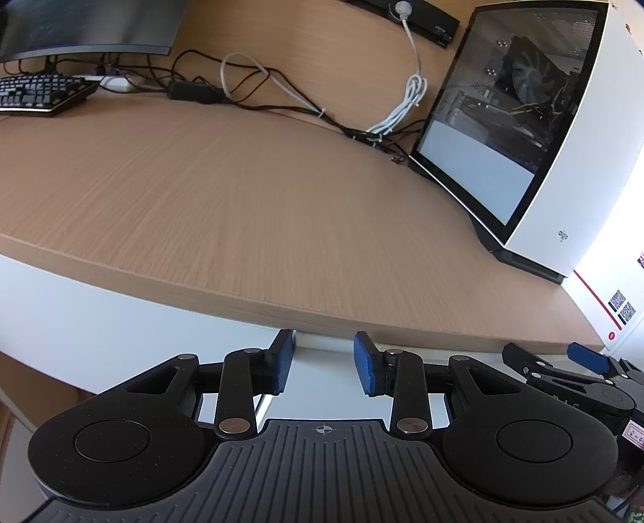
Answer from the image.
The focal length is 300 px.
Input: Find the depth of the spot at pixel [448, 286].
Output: ~0.230 meters
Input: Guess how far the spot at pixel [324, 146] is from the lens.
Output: ~0.452 meters
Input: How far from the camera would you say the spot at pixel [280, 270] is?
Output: ~0.167 meters
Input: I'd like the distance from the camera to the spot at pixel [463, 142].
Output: ~0.434 meters
